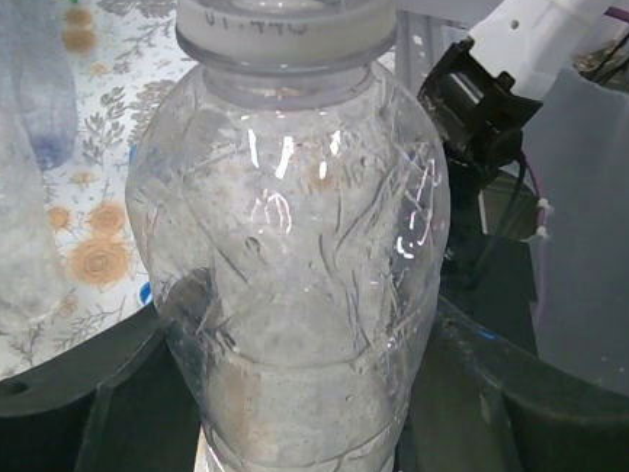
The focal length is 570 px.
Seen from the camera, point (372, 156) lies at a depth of 82 millimeters.
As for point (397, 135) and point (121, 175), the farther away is point (121, 175).
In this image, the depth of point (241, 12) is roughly 67 millimeters.
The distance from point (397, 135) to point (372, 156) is 7 millimeters.
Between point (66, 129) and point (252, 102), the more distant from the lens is point (66, 129).
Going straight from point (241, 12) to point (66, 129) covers 458 millimeters.
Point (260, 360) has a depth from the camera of 87 millimeters.
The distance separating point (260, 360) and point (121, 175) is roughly 444 millimeters.
